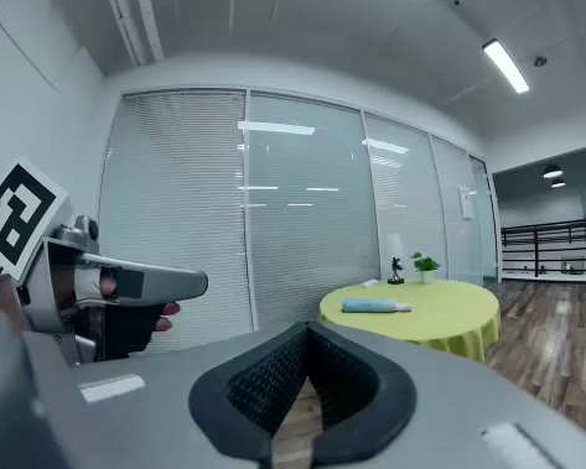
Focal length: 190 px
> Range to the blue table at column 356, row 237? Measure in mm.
not in this picture
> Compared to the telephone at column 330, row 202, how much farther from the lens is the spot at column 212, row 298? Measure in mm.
not found
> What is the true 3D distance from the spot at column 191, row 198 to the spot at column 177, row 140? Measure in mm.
464
